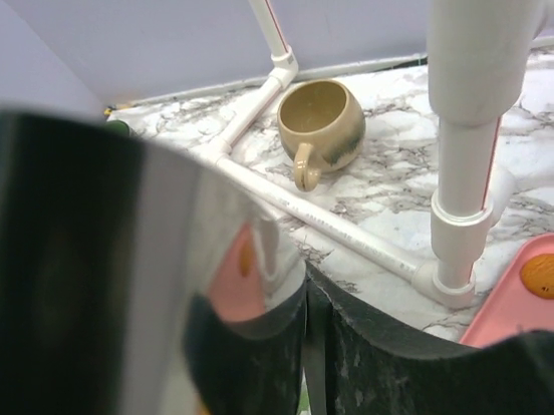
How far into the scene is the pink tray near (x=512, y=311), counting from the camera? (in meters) It's roughly 0.342 m from the lens.
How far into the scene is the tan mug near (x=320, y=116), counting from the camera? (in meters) It's roughly 0.494 m from the lens.
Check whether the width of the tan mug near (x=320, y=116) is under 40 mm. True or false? False.
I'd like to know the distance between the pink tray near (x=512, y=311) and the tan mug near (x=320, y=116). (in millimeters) Around 293 mm, point to point.
